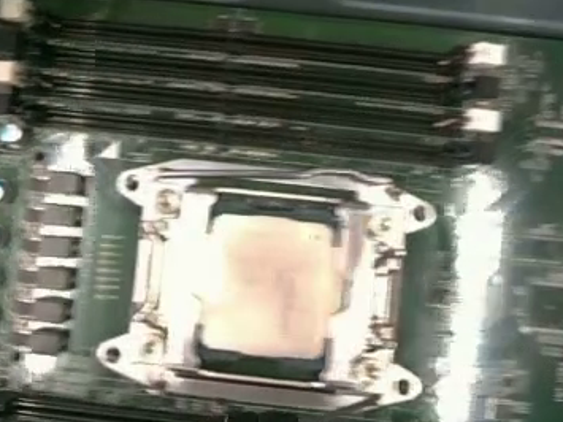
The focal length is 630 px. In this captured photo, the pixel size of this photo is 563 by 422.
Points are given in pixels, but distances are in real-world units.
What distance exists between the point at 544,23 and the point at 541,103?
0.086 ft

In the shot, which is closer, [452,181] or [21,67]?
[21,67]

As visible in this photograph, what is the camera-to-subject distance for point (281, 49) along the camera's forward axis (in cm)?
20.9

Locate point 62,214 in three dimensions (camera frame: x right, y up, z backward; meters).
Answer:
(-0.072, -0.001, -0.200)

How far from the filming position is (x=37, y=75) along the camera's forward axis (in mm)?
197

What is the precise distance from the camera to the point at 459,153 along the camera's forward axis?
206 millimetres

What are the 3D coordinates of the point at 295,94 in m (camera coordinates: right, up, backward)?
(0.004, 0.039, -0.210)

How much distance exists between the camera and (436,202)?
0.214m

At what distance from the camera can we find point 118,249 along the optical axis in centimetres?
20.5

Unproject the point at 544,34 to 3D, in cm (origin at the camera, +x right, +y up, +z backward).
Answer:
(8.8, 6.0, -21.9)

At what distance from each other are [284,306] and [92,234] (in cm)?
6.7

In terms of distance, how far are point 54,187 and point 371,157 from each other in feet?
0.343

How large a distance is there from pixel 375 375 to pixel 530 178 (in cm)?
8.3

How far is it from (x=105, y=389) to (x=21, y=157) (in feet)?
0.269

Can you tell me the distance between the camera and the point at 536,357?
0.215 m

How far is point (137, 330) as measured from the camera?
20.0 centimetres

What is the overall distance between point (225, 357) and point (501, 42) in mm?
140

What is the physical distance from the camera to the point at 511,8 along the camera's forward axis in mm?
204

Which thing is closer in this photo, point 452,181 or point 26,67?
point 26,67

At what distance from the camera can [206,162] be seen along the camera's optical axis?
0.680ft
